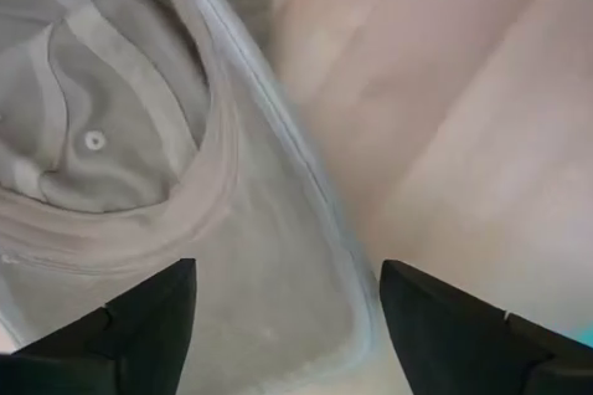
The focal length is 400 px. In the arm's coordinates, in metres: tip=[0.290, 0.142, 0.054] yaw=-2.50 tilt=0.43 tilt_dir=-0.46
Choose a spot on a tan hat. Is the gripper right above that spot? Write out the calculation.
Tan hat: pixel (91, 169)
Spot straight below the gripper: (296, 260)
Offset right in the picture ≈ -0.090 m
Offset up in the picture ≈ 0.040 m
Picture right, in the arm's axes = (cos(yaw), sin(yaw)) = (cos(-2.50), sin(-2.50)) = (-0.801, -0.598)
Picture up, in the arm's axes = (-sin(yaw), cos(yaw)) = (0.598, -0.801)
Move = offset right · picture right + offset up · picture up = -0.090 · (-0.801, -0.598) + 0.040 · (0.598, -0.801) = (0.096, 0.022) m
New position = tip + move = (0.290, 0.142) + (0.096, 0.022) = (0.386, 0.164) m
Distance to move = √(0.096² + 0.022²) = 0.098 m
Lined up (within 0.02 m)? 0.098 ≥ 0.02, so no
